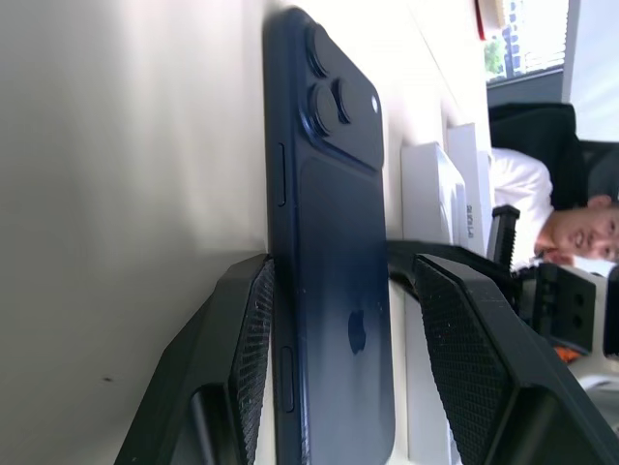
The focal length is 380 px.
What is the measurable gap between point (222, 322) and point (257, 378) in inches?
0.62

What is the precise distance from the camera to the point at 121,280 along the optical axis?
73 millimetres

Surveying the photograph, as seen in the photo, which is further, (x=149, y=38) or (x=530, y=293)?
(x=530, y=293)

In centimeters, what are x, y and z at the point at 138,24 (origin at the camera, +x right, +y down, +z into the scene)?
(-3.6, -4.4, 7.8)

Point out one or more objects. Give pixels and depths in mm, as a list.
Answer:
- phone (334, 292): 119 mm

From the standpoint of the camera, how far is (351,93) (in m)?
0.137

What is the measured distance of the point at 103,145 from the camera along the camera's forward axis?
7.1 cm

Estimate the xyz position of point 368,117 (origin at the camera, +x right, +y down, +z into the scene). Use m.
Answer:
(0.024, -0.048, 0.154)

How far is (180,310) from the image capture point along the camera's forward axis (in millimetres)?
82

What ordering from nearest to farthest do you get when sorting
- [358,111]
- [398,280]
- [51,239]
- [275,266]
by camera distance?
[51,239]
[275,266]
[358,111]
[398,280]

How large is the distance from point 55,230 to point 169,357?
2.9 centimetres

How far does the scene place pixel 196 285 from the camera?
0.284ft

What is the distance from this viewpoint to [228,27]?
3.93 inches

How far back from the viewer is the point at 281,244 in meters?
0.107

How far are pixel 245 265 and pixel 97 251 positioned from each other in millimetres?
35

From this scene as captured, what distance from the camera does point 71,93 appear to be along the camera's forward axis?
0.066 m

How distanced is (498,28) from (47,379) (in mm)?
733
